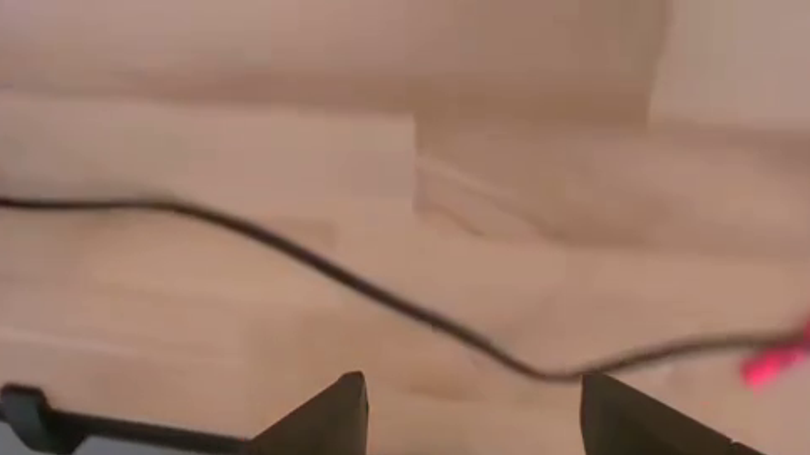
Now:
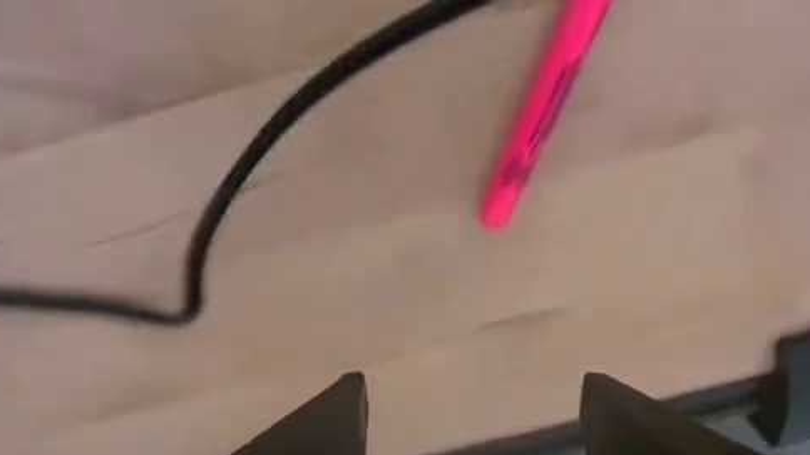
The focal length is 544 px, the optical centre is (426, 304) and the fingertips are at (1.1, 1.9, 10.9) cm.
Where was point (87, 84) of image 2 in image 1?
[545, 217]
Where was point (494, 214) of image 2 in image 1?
[757, 381]
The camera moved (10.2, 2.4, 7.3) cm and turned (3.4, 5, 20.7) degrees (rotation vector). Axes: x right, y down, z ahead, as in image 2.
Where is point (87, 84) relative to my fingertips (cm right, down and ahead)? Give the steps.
In image 1: (545, 217)
Lens distortion: small
Corrected for the turn = (545, 217) rotated by (-3.4, -5, -20.7) degrees = (465, 223)
Shift in x = 465 - 87 = 378 px
Pixels from centre = 465 - 426 = 39 px
Depth = (focal length * move right - pixels from centre * move ahead) / shift = (544 * 10.2 - 39 * 7.3) / 378 = (5548.8 - 284.7) / 378 = 5264.1 / 378 = 13.9 cm
Right of the camera ≈ -8.8 cm
Down from the camera ≈ -5.7 cm
Offset = (right, down, depth) - fingertips = (-8.8, -5.7, 13.9) - (1.1, 1.9, 10.9) = (-9.9, -7.6, 3.0) cm
Would closing now pinch that exact spot? no
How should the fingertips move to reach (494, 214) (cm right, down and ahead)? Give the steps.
In image 1: (757, 381)
Lens distortion: small
Corrected for the turn = (757, 381) rotated by (-3.4, -5, -20.7) degrees = (708, 300)
Shift in x = 708 - 494 = 214 px
Pixels from centre = 708 - 426 = 282 px
Depth = (focal length * move right - pixels from centre * move ahead) / shift = (544 * 10.2 - 282 * 7.3) / 214 = (5548.8 - 2058.6) / 214 = 3490.2 / 214 = 16.3 cm
Right of the camera = (x - centre x) * depth / focal length = (494 - 426) * 16.3 / 544 = 2.0 cm
Down from the camera = (y - centre y) * depth / focal length = (214 - 304) * 16.3 / 544 = -2.7 cm
Offset = (right, down, depth) - fingertips = (2.0, -2.7, 16.3) - (1.1, 1.9, 10.9) = (0.9, -4.6, 5.4) cm
Would closing now pinch that exact spot? no
